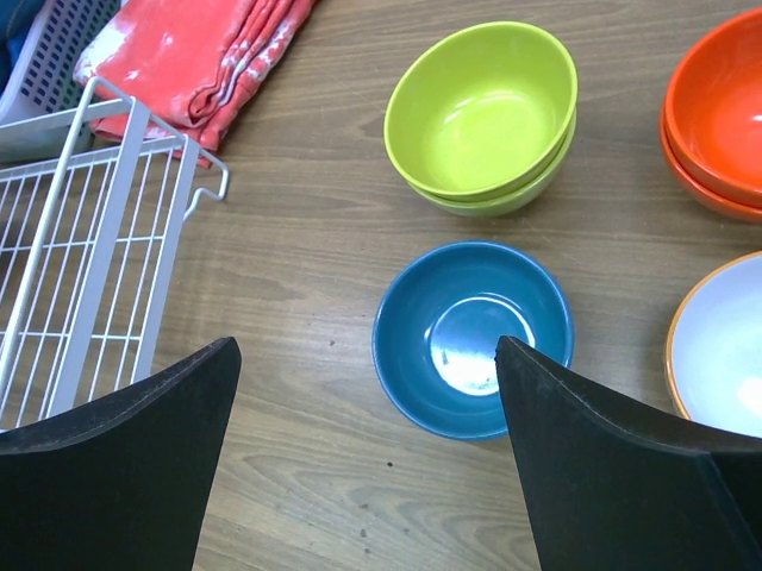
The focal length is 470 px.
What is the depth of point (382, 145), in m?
0.382
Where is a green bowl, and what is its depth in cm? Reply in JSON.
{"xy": [480, 112], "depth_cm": 31.1}
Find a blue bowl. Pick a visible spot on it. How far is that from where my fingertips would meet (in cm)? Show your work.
Where the fingertips would meet: at (365, 350), depth ≈ 14.9 cm
Blue bowl: at (467, 294), depth ≈ 30.7 cm
Ahead = object depth - fingertip depth = 30.7 - 14.9 = 15.8 cm
Right of the fingertips ≈ 6.0 cm
Down from the fingertips ≈ -1.5 cm
Straight-line distance = √(ahead² + right² + down²) = √(15.8² + 6.0² + (-1.5)²) = 17.0 cm
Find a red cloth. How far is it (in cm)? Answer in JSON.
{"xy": [194, 58], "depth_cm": 44.9}
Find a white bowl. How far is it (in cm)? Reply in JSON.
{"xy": [712, 356], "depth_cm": 24.6}
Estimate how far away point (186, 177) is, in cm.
38.3
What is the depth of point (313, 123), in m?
0.417
